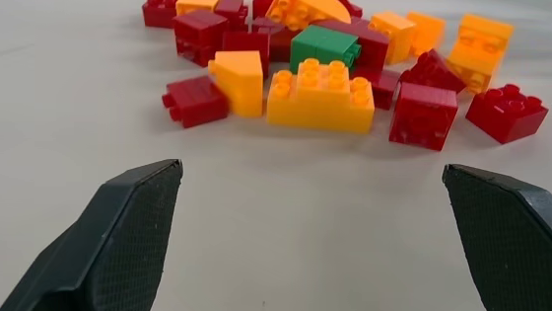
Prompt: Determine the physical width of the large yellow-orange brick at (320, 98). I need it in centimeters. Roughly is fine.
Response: 4 centimeters

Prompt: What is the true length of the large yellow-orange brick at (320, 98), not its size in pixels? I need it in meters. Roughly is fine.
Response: 0.06 meters

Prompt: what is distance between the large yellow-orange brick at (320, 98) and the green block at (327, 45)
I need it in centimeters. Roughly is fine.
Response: 5 centimeters

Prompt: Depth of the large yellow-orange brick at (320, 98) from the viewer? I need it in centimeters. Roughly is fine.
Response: 22 centimeters

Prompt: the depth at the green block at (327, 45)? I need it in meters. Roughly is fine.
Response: 0.25 meters

